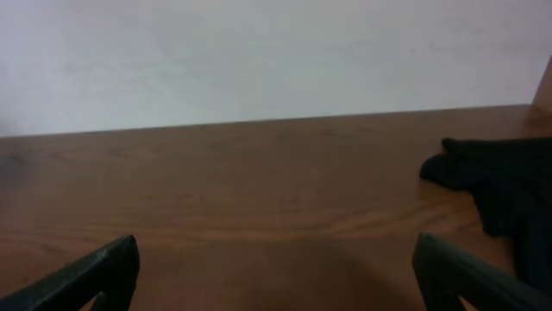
(1) From the jaws, how far left or right is the garment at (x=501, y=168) (millimeters)? No need to be exact. Leave out the unit. Use signs: + is right.
Solution: +304
(2) What's the camera's distance to the garment (millimeters)? No need to be exact. Leave out the unit.
Solution: 372
